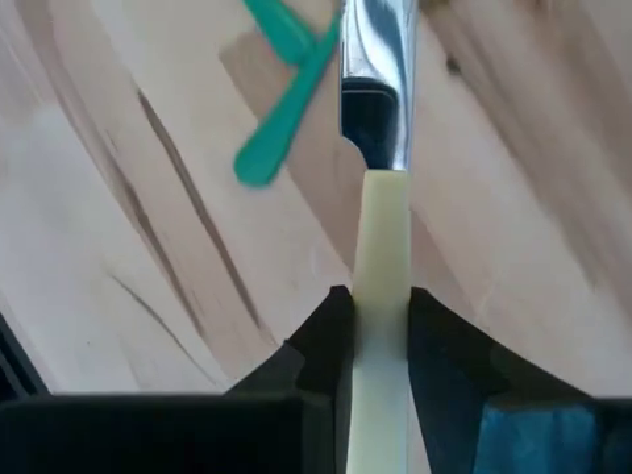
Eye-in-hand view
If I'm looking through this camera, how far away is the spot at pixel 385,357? 9.8 cm
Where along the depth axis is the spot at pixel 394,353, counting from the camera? 9.8 cm
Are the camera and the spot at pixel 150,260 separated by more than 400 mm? No
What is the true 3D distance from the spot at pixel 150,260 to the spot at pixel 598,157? 23.2 cm
